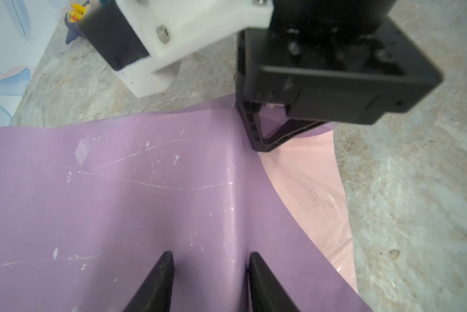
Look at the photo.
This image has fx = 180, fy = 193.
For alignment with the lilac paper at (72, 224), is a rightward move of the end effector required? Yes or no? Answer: No.
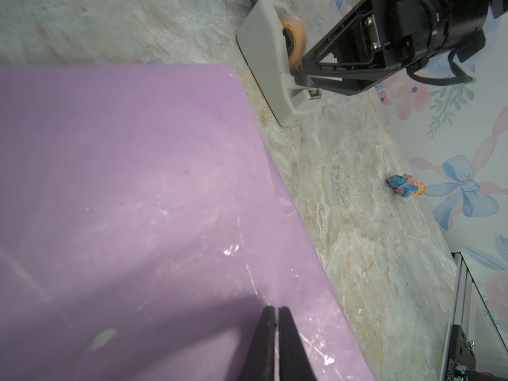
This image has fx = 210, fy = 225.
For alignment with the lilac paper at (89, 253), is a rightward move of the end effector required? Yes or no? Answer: No.
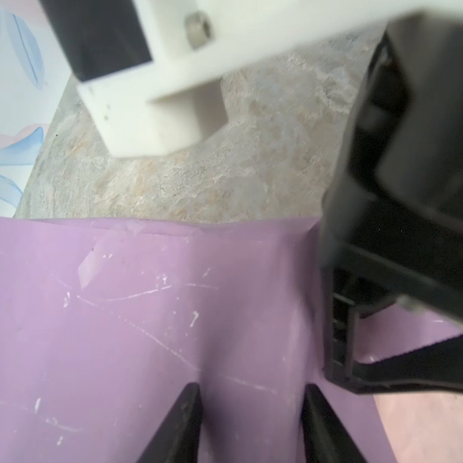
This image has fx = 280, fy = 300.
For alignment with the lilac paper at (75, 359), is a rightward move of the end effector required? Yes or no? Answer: No.
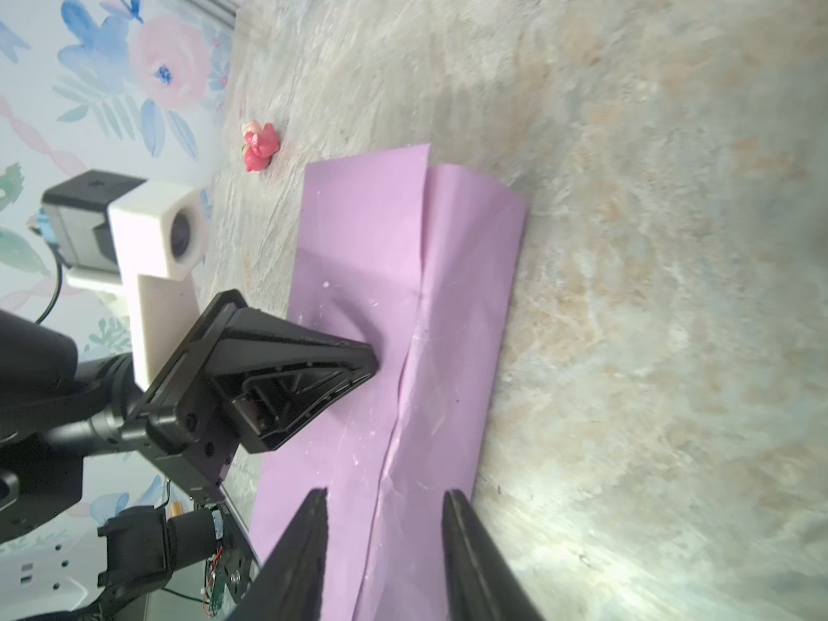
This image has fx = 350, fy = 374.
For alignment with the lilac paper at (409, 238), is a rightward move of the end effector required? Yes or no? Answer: Yes.
